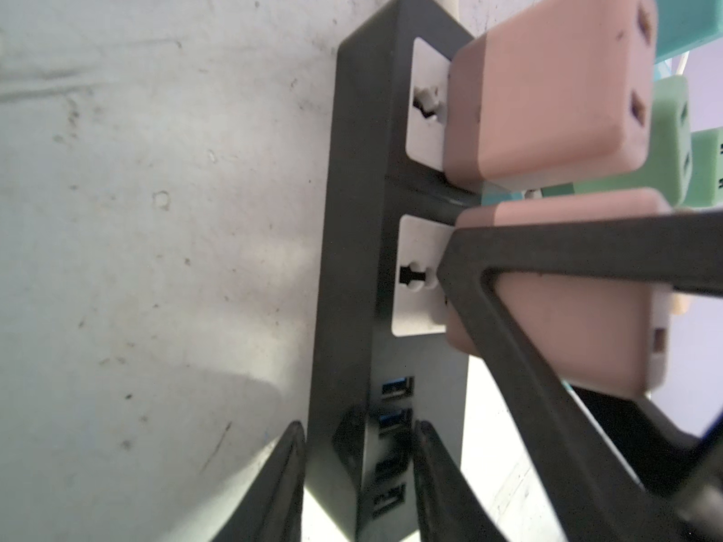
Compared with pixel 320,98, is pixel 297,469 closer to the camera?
Yes.
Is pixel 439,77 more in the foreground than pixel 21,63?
No.
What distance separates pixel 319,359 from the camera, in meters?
0.106 metres.
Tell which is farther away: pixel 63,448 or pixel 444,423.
Pixel 444,423.
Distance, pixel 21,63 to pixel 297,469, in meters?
0.106 metres.
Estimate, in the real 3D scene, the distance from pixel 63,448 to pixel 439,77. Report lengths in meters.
0.135 metres.
